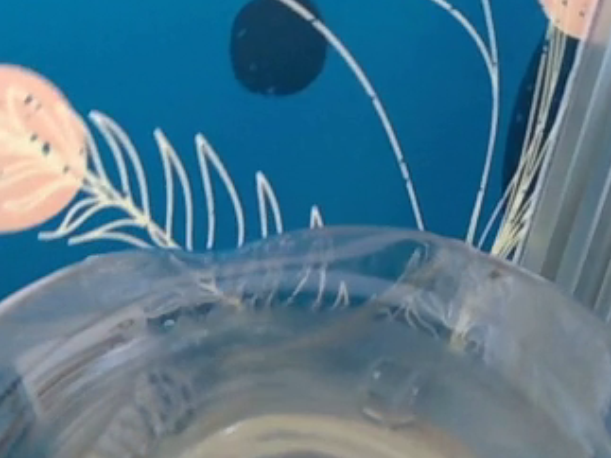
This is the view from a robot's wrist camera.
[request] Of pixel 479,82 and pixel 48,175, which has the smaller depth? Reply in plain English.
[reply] Pixel 48,175 sits closer.
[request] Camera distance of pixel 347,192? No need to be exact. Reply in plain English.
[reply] 28 centimeters, roughly.
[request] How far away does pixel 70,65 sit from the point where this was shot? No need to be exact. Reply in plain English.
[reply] Pixel 70,65 sits about 21 centimeters away.
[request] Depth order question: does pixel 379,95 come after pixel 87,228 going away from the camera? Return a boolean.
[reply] True
